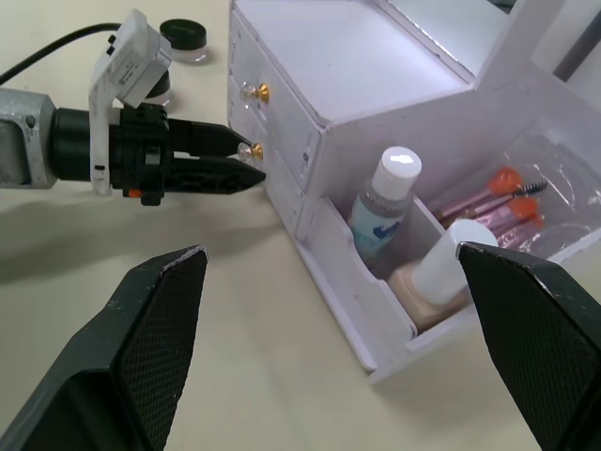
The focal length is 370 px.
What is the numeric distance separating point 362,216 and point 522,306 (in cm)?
15.3

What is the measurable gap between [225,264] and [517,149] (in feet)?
0.80

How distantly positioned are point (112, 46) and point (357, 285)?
0.643ft

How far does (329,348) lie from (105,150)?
0.625 feet

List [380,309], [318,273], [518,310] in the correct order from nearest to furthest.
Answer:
[518,310]
[380,309]
[318,273]

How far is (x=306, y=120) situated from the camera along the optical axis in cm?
21.7

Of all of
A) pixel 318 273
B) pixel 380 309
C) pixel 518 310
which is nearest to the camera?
pixel 518 310

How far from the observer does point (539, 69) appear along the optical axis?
26.0 centimetres

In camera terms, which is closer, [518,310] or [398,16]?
[518,310]

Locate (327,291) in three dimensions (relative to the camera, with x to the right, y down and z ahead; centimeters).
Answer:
(1.8, 4.8, 26.4)

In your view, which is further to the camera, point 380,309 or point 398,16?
point 398,16

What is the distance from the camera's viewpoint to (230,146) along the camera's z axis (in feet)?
0.98

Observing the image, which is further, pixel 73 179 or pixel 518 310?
pixel 73 179

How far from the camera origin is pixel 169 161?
23.6 cm

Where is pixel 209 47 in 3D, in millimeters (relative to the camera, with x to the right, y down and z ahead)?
(-116, -221, 458)

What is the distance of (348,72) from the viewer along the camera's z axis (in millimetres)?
241

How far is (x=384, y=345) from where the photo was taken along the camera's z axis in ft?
0.72

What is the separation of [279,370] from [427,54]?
0.25 m

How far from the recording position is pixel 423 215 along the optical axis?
22.8 cm

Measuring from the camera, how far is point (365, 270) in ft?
0.74

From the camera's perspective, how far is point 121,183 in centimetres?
23.6

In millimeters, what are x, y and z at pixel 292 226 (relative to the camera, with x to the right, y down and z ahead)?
(-8, 2, 284)

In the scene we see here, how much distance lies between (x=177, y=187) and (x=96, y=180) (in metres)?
0.05
